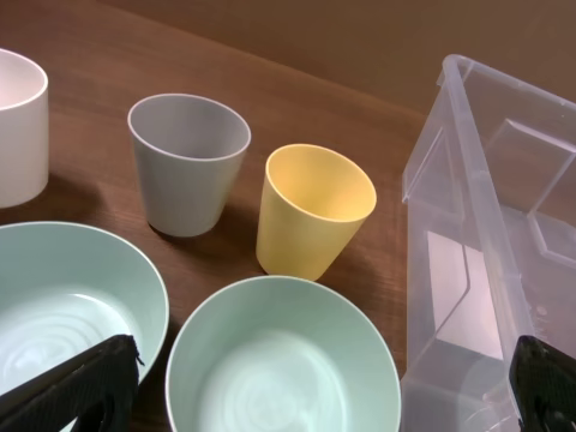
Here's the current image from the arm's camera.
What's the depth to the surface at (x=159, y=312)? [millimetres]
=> ~217 mm
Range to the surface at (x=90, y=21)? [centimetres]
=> ~51.4 cm
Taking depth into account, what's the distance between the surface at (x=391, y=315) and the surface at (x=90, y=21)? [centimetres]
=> ~50.9 cm
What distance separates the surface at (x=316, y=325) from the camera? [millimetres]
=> ~247 mm
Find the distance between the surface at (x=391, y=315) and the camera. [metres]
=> ~0.296 m
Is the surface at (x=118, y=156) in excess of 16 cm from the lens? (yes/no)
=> yes
